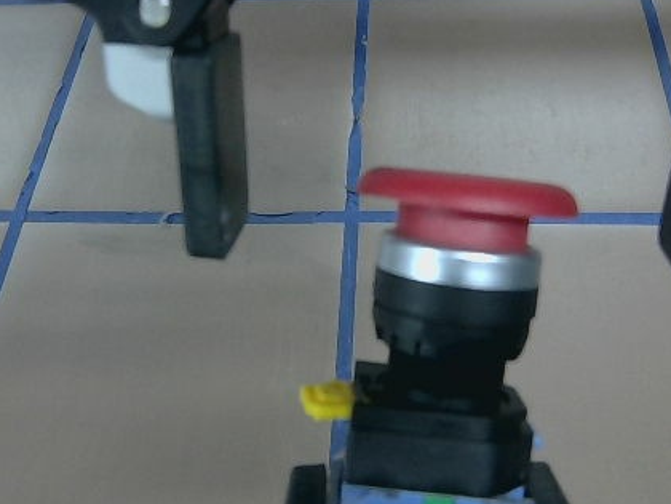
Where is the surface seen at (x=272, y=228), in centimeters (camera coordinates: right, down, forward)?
(-4.4, -1.7, 51.4)

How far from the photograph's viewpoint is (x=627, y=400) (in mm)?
428

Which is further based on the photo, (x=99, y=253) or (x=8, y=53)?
(x=8, y=53)

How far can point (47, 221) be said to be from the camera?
534 mm

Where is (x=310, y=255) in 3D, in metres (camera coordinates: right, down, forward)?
(-0.017, 0.002, 0.499)

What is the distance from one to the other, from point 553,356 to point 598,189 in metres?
0.134

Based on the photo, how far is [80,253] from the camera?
51.5 cm

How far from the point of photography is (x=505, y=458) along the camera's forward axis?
12.3cm

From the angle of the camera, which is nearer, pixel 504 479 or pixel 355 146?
pixel 504 479

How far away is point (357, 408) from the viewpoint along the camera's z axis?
124mm

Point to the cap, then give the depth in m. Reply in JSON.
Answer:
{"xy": [468, 192], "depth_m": 0.115}

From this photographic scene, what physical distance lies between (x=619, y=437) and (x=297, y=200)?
258 millimetres

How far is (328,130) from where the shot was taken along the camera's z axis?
0.559m

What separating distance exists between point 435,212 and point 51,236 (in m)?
0.460

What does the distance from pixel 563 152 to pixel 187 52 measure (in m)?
0.453

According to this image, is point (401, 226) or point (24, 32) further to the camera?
point (24, 32)

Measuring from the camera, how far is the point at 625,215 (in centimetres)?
49.7

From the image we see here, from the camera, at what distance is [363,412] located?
0.405ft
